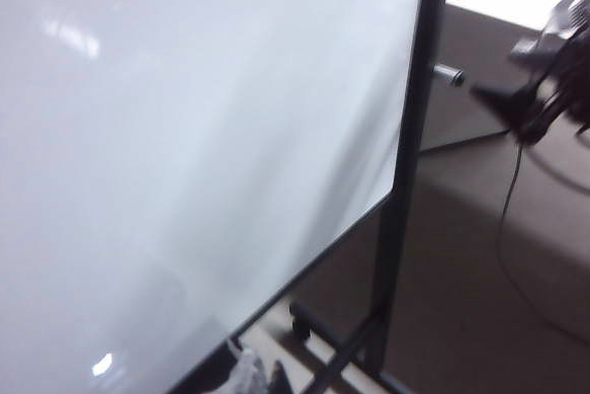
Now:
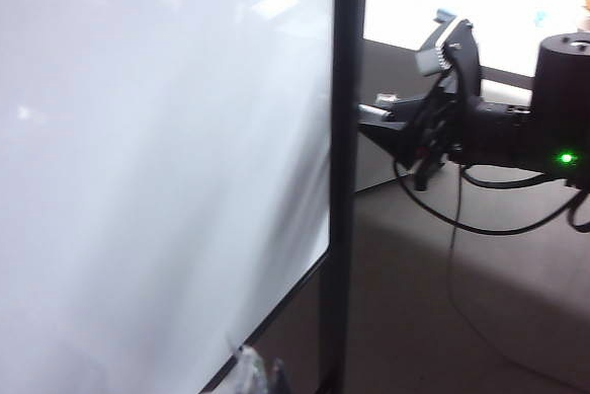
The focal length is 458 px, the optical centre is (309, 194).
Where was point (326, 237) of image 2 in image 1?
[391, 179]
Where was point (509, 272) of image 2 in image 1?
[560, 243]
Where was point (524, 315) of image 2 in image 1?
[569, 283]
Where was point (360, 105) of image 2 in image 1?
[436, 66]
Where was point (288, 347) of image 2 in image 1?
[339, 286]
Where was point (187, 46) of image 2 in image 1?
[312, 10]
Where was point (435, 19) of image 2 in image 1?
out of view
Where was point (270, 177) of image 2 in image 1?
[355, 120]
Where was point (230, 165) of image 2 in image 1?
[327, 106]
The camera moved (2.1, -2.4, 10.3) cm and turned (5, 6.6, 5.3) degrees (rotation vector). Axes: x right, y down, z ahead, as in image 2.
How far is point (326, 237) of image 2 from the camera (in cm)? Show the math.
In image 1: (391, 179)
Lens distortion: small
Corrected for the turn = (391, 179) rotated by (-5, -6.6, -5.3) degrees = (338, 214)
Parallax in y = 214 - 237 = -23 px
Pixels from centre = 214 - 194 = 20 px
Depth = (focal length × move down - pixels from centre × move ahead) / parallax = (458 × (-2.4) - 20 × 10.3) / (-23) = (-1099.2 - 206) / (-23) = -1305.2 / (-23) = 56.7 cm
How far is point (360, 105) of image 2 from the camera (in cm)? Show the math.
In image 1: (436, 66)
Lens distortion: small
Corrected for the turn = (436, 66) rotated by (-5, -6.6, -5.3) degrees = (369, 102)
Parallax in x = 369 - 360 = 9 px, too small to triangulate
Depth ≈ 48.6 cm
